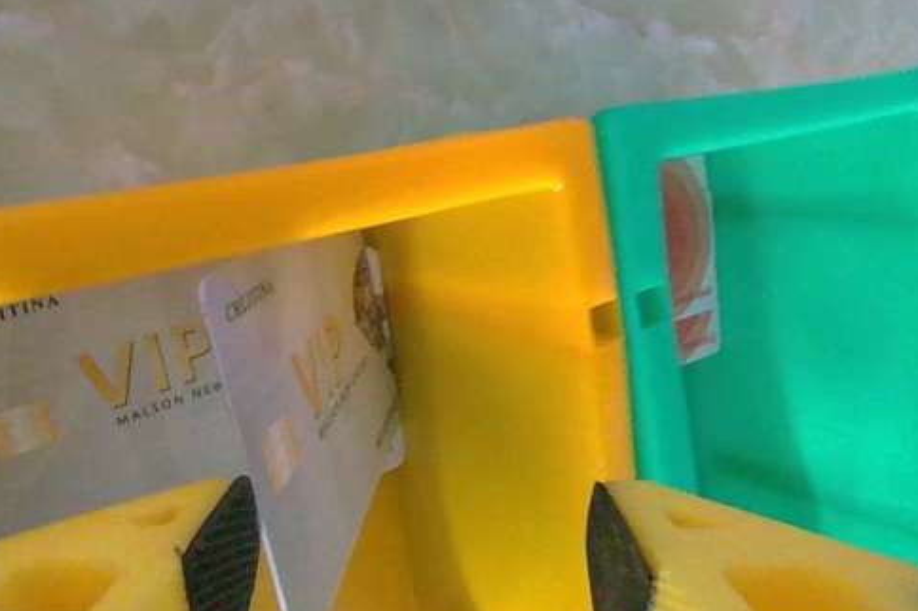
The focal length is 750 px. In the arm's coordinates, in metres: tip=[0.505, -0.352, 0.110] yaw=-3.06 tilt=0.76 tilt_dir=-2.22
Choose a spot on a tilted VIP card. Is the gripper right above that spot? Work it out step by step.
Tilted VIP card: at (310, 427)
Going straight down, the gripper lands at: (304, 414)
Offset right in the picture ≈ 0.003 m
Offset up in the picture ≈ -0.003 m
Picture right, in the arm's axes = (cos(yaw), sin(yaw)) = (cos(-3.06), sin(-3.06)) = (-0.997, -0.082)
Picture up, in the arm's axes = (-sin(yaw), cos(yaw)) = (0.082, -0.997)
Move = offset right * picture right + offset up * picture up = 0.003 * (-0.997, -0.082) + (-0.003) * (0.082, -0.997) = (-0.003, 0.003) m
New position = tip + move = (0.505, -0.352) + (-0.003, 0.003) = (0.502, -0.349) m
Length of the move = sqrt((-0.003)^2 + 0.003^2) = 0.004 m
Lined up (within 0.02 m)? 0.004 < 0.02, so yes
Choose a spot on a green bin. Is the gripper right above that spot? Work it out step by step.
Green bin: at (812, 333)
Going straight down, the gripper lands at: (304, 414)
Offset right in the picture ≈ 0.167 m
Offset up in the picture ≈ 0.005 m
Picture right, in the arm's axes = (cos(yaw), sin(yaw)) = (cos(-3.06), sin(-3.06)) = (-0.997, -0.082)
Picture up, in the arm's axes = (-sin(yaw), cos(yaw)) = (0.082, -0.997)
Move = offset right * picture right + offset up * picture up = 0.167 * (-0.997, -0.082) + 0.005 * (0.082, -0.997) = (-0.166, -0.019) m
New position = tip + move = (0.505, -0.352) + (-0.166, -0.019) = (0.339, -0.371) m
Length of the move = sqrt((-0.166)^2 + (-0.019)^2) = 0.167 m
Lined up (within 0.02 m)? 0.167 >= 0.02, so no
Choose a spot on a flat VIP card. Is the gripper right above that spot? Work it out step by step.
Flat VIP card: at (54, 389)
Going straight down, the gripper lands at: (304, 414)
Offset right in the picture ≈ -0.035 m
Offset up in the picture ≈ 0.001 m
Picture right, in the arm's axes = (cos(yaw), sin(yaw)) = (cos(-3.06), sin(-3.06)) = (-0.997, -0.082)
Picture up, in the arm's axes = (-sin(yaw), cos(yaw)) = (0.082, -0.997)
Move = offset right * picture right + offset up * picture up = -0.035 * (-0.997, -0.082) + 0.001 * (0.082, -0.997) = (0.035, 0.002) m
New position = tip + move = (0.505, -0.352) + (0.035, 0.002) = (0.540, -0.350) m
Length of the move = sqrt(0.035^2 + 0.002^2) = 0.035 m
Lined up (within 0.02 m)? 0.035 >= 0.02, so no
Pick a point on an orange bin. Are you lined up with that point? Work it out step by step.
Orange bin: at (490, 314)
Going straight down, the gripper lands at: (304, 414)
Offset right in the picture ≈ 0.039 m
Offset up in the picture ≈ 0.016 m
Picture right, in the arm's axes = (cos(yaw), sin(yaw)) = (cos(-3.06), sin(-3.06)) = (-0.997, -0.082)
Picture up, in the arm's axes = (-sin(yaw), cos(yaw)) = (0.082, -0.997)
Move = offset right * picture right + offset up * picture up = 0.039 * (-0.997, -0.082) + 0.016 * (0.082, -0.997) = (-0.038, -0.019) m
New position = tip + move = (0.505, -0.352) + (-0.038, -0.019) = (0.467, -0.371) m
Length of the move = sqrt((-0.038)^2 + (-0.019)^2) = 0.042 m
Lined up (within 0.02 m)? 0.042 >= 0.02, so no
